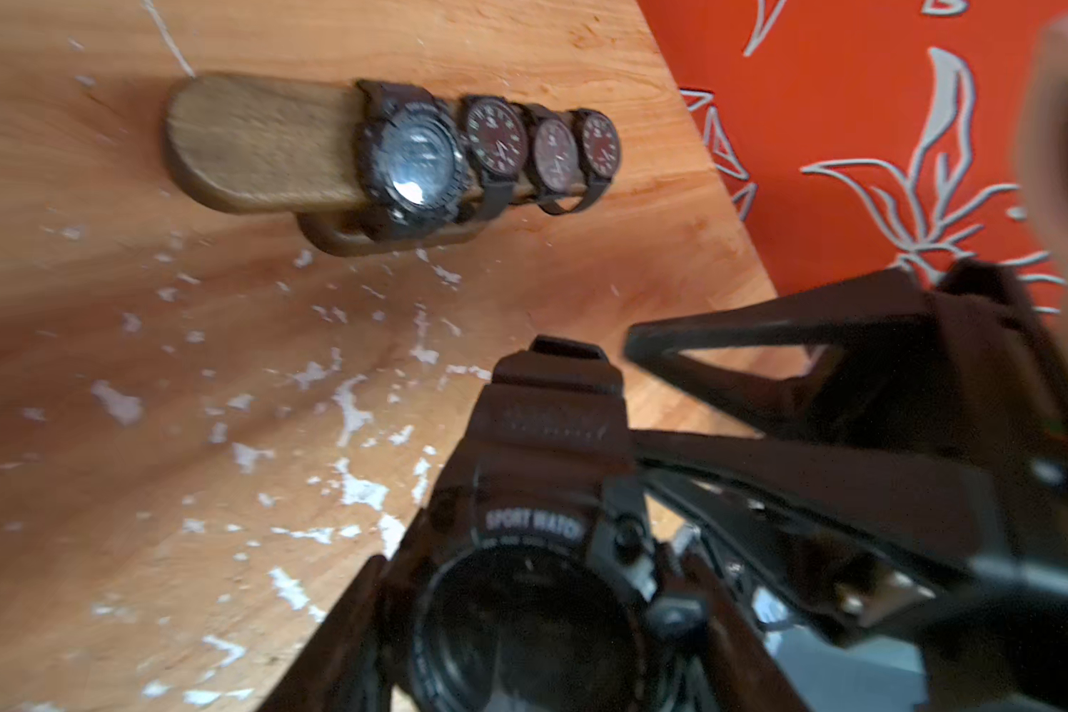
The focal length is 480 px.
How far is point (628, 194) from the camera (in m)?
0.483
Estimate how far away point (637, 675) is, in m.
0.072
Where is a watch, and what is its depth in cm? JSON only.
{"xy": [412, 165], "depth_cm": 21.6}
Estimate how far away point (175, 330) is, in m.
0.221
